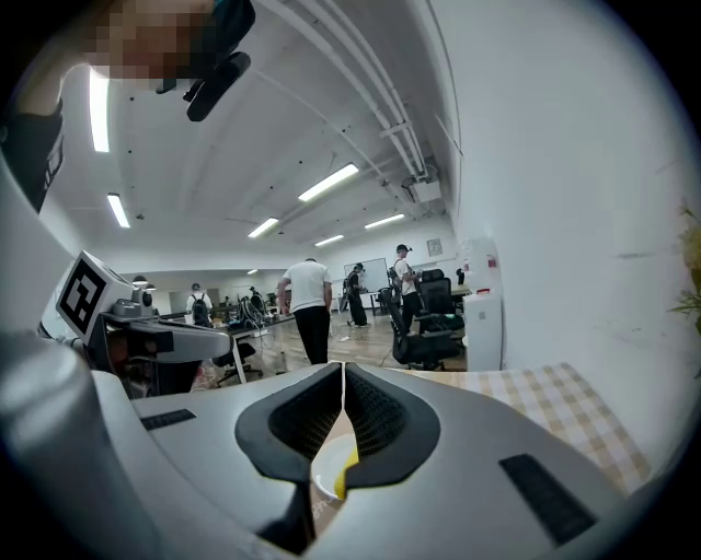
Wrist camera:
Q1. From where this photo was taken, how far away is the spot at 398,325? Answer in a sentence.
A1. The distance from the camera to the spot at 398,325 is 1.38 m.

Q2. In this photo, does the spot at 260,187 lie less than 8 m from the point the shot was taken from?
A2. Yes

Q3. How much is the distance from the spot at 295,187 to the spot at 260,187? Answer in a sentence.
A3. distance from the spot at 295,187 to the spot at 260,187 is roughly 0.79 m

